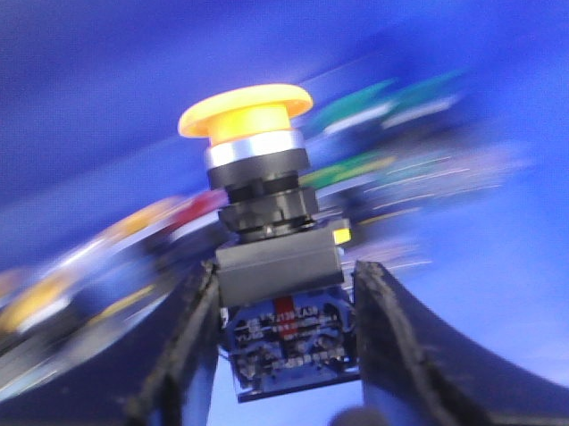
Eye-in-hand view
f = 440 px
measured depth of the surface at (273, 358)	11.5 centimeters
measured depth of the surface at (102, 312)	25.3 centimeters
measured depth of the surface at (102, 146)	27.0 centimeters
